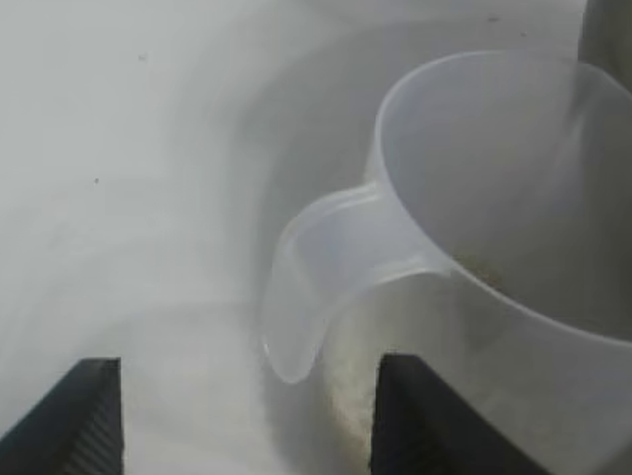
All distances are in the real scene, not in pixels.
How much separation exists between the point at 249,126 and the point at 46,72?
6.6cm

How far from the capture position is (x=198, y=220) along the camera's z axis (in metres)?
0.222

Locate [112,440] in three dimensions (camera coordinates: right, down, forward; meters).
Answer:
(-0.028, 0.028, 0.112)

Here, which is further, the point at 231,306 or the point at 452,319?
the point at 231,306

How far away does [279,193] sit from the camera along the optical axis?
0.774ft

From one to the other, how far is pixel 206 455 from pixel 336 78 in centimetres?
14.8

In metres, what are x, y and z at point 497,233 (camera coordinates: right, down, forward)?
(0.044, -0.001, 0.205)

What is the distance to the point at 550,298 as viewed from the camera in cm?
21.6

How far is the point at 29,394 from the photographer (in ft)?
0.578

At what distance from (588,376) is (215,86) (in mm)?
171

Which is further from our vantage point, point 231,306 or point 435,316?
point 231,306

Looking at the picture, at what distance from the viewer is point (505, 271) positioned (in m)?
0.214

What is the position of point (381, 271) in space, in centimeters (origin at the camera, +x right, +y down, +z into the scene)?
(0.9, 0.5, 12.1)

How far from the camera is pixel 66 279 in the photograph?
199 mm

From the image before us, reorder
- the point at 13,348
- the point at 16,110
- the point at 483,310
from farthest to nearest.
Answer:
the point at 16,110 > the point at 13,348 > the point at 483,310

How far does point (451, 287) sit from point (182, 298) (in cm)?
9.6

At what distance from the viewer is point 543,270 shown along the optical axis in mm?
212

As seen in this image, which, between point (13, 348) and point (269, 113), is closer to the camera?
point (13, 348)

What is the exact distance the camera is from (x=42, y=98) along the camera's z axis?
0.796 ft

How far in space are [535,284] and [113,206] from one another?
0.112 m

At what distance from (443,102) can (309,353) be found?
0.200ft

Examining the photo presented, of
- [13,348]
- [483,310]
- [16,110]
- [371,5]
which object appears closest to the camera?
[483,310]

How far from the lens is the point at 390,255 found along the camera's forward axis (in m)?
0.121
